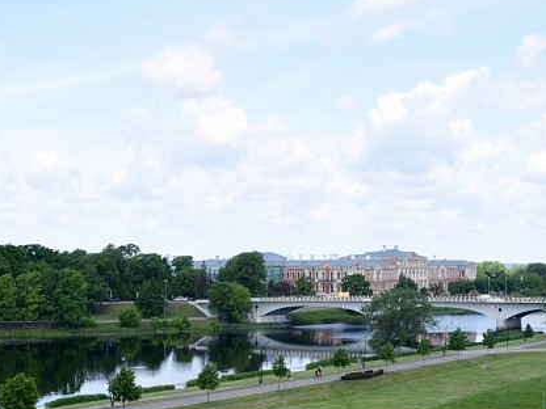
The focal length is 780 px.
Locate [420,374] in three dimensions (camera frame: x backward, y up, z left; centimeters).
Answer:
(-7027, -1526, -1316)

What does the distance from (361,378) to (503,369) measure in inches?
610

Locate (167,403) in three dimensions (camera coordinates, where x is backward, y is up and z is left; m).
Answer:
(-54.98, -14.25, 7.58)

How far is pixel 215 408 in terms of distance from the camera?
2054 inches

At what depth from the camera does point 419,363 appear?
255 feet

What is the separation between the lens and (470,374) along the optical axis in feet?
229

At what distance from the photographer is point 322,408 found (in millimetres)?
53180

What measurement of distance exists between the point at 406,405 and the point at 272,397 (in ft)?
32.2

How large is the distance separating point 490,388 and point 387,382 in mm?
8522

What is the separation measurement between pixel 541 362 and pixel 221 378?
3101 centimetres

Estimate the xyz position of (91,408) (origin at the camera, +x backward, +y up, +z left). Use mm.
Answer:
(-53625, -14347, 12768)

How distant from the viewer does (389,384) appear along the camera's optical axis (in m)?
64.4

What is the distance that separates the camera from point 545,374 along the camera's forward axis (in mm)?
67703

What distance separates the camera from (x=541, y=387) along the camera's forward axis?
6011cm

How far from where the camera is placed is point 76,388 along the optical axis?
75.2 m

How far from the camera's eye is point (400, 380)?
6675 centimetres
